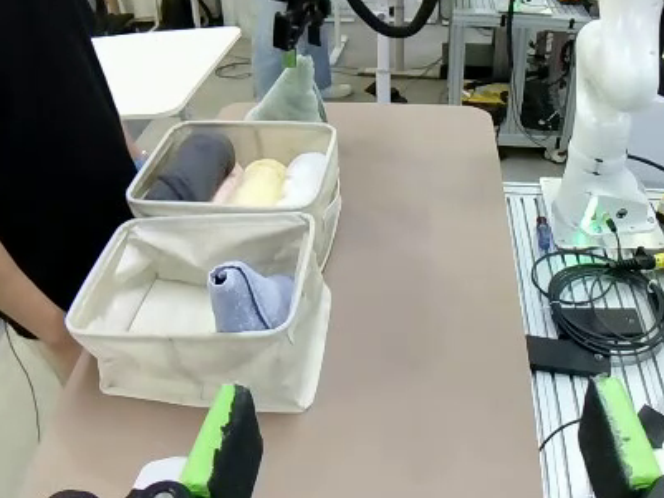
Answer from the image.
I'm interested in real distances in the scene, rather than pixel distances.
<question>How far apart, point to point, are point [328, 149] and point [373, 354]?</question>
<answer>31.6 centimeters.</answer>
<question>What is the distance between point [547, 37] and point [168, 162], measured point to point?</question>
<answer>226.5 centimeters.</answer>
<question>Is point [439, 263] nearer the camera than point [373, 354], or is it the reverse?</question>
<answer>Point [373, 354].</answer>
